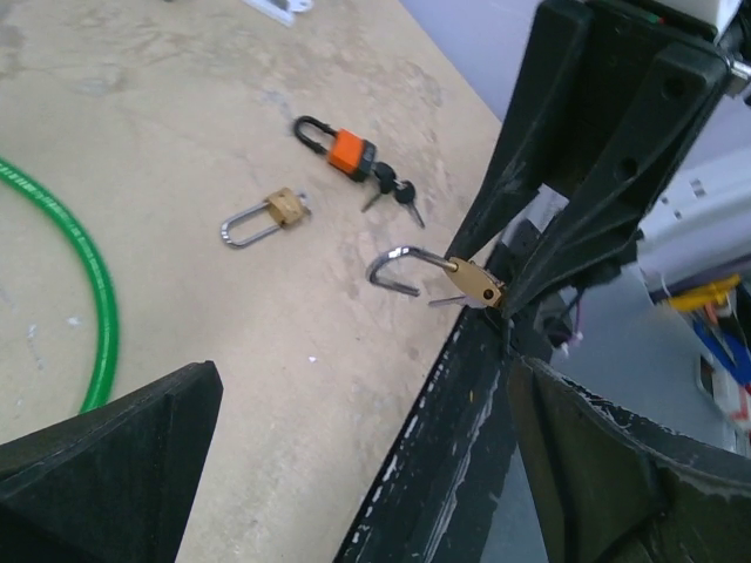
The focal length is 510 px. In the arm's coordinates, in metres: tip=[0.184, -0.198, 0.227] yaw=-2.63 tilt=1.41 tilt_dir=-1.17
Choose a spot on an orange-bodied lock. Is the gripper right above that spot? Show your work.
Orange-bodied lock: at (352, 151)
Going straight down, the gripper lands at: (166, 481)
Gap right in the image: about 0.099 m
Gap up in the image: about 0.313 m
Image right, in the arm's axes = (cos(yaw), sin(yaw)) = (cos(-2.63), sin(-2.63)) = (-0.872, -0.490)
Image up, in the arm's axes = (-sin(yaw), cos(yaw)) = (0.490, -0.872)
Move = gap right * image right + gap up * image up = 0.099 * (-0.872, -0.490) + 0.313 * (0.490, -0.872) = (0.067, -0.321) m
New position = tip + move = (0.184, -0.198) + (0.067, -0.321) = (0.251, -0.519) m
Distance to move = sqrt(0.067^2 + (-0.321)^2) = 0.328 m
Lined up (within 0.02 m)? 0.328 >= 0.02, so no
